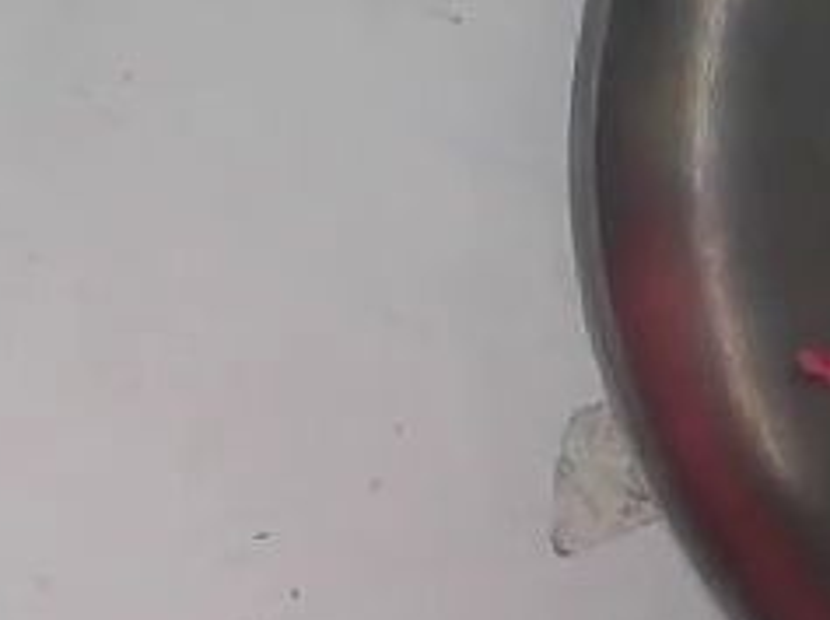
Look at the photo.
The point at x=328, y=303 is 0 inches above the table.
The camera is 9 inches above the table.
